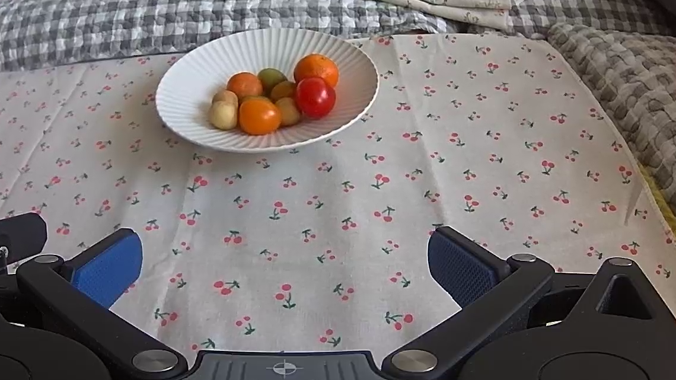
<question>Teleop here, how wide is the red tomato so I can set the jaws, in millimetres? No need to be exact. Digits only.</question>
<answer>37</answer>
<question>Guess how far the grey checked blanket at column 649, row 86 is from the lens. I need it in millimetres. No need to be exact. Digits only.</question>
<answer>336</answer>
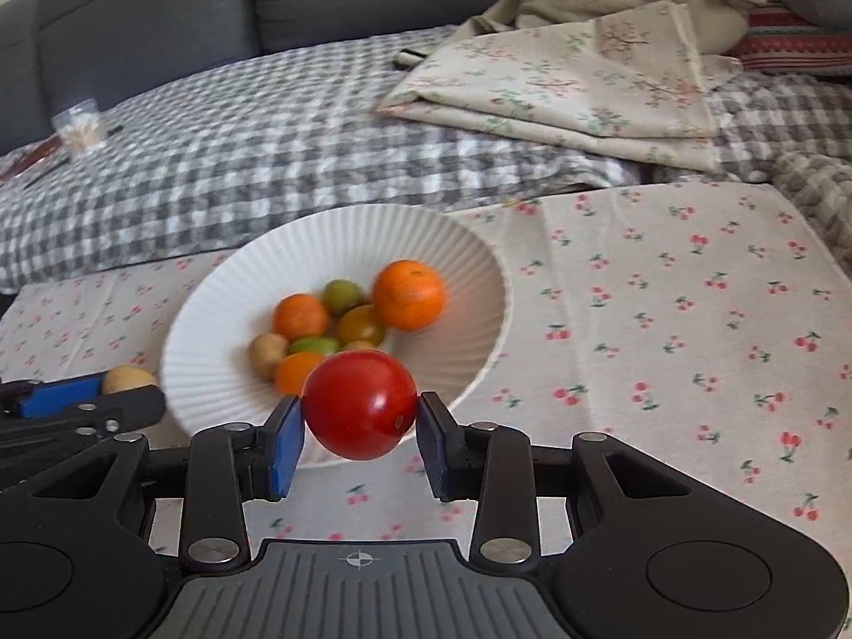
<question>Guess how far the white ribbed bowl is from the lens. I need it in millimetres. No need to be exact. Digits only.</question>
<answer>286</answer>
